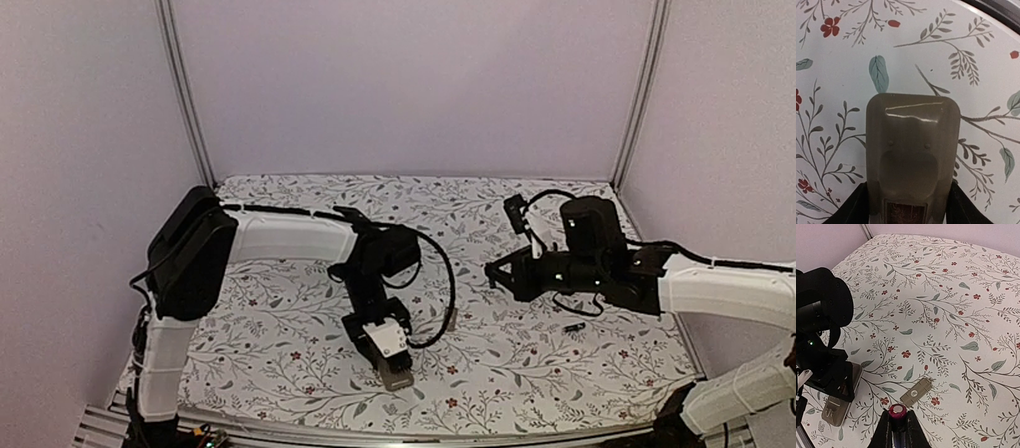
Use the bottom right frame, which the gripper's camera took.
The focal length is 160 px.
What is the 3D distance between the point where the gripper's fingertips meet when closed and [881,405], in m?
0.18

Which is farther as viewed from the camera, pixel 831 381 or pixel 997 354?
pixel 997 354

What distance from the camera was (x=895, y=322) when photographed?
0.35m

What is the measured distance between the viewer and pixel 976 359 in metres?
0.26

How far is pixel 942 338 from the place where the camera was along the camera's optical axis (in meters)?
0.30

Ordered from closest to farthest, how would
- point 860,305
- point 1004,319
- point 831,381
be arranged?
1. point 831,381
2. point 1004,319
3. point 860,305

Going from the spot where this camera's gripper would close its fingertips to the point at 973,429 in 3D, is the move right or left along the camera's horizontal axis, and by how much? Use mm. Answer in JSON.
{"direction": "right", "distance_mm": 107}

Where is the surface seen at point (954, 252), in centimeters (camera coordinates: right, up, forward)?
(15.0, 25.9, 43.6)

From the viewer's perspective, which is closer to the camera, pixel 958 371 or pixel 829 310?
pixel 829 310

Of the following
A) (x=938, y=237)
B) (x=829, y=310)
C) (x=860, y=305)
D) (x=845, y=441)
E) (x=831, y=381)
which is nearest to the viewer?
(x=829, y=310)

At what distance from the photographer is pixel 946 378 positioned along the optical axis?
0.838 feet

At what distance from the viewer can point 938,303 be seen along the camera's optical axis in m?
0.34

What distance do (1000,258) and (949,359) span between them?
1.138 ft

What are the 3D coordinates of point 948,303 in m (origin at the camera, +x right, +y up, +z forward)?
(0.089, 0.072, 0.337)

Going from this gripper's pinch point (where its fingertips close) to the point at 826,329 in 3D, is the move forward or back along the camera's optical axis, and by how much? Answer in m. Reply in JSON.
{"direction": "forward", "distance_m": 0.069}

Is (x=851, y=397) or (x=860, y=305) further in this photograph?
(x=860, y=305)

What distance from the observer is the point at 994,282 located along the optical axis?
1.096ft

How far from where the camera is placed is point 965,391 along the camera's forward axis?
234mm

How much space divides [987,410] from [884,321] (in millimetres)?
275

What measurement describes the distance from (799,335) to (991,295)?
1.218 feet

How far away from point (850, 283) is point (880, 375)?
0.35 meters

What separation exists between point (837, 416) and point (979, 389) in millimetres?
249

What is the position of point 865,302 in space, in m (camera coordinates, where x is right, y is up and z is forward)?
(-0.115, 0.091, 0.414)

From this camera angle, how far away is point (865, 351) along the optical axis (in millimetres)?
328

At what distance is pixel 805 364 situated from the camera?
191mm

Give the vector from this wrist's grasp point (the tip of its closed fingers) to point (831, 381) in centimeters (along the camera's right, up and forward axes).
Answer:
(-10.3, -1.4, 10.9)

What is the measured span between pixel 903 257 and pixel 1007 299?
1.154 ft
